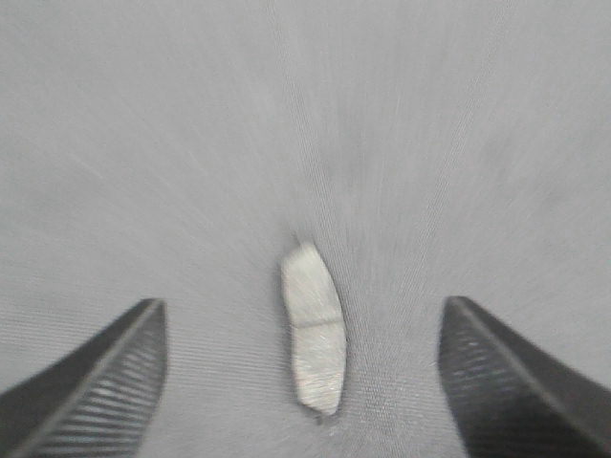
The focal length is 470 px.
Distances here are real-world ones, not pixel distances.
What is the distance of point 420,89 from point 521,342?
0.938 ft

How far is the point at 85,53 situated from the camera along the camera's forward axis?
338 millimetres

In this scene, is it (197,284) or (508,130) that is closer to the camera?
(197,284)

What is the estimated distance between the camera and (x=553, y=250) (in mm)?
335

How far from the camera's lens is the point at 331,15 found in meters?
0.353

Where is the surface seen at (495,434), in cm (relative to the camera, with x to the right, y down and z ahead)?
(3.7, 4.0, 9.3)

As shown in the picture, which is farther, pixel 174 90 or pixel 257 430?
pixel 174 90

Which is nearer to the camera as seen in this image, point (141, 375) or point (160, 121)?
point (141, 375)

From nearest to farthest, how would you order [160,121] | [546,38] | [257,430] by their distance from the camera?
[257,430] → [160,121] → [546,38]

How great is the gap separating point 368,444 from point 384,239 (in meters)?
0.133

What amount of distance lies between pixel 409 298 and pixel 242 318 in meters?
0.114

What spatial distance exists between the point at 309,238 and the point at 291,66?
0.423ft

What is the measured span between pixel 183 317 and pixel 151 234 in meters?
0.060

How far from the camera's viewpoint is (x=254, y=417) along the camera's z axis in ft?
1.007

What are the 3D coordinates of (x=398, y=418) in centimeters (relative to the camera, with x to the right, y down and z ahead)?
(6.0, 12.3, 31.2)

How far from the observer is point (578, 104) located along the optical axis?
35.4 centimetres

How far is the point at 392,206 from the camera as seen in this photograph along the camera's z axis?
0.333m

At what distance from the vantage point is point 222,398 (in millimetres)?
308

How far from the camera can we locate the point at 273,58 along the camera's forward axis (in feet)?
1.133

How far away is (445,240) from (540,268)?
6.9 cm

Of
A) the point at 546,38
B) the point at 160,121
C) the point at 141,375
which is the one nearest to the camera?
the point at 141,375

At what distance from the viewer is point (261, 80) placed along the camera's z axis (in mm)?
342

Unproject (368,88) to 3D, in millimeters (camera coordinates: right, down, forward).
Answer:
(46, -104, 346)
